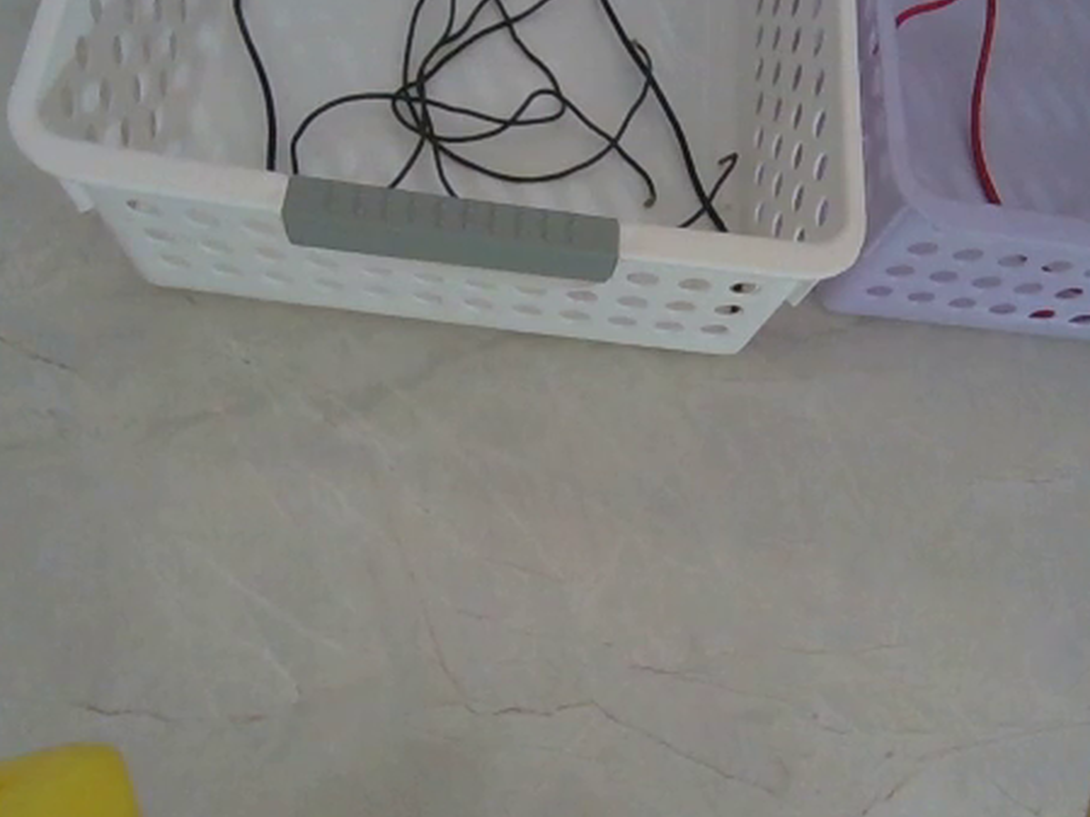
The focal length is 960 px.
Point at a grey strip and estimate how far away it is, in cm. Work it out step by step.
Pixel: (330, 214)
Edges: (283, 208), (617, 254)
Apparent size = √((617 − 283)² + (254 − 208)²) = 337 px
Actual size ≈ 7.9 cm
Distance from the camera = focal length × actual size / apparent size = 960 × 7.9 / 337 = 22.5 cm
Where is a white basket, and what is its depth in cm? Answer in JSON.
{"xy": [136, 105], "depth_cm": 27.5}
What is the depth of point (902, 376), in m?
0.331
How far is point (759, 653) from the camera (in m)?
0.290
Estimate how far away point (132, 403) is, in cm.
28.2
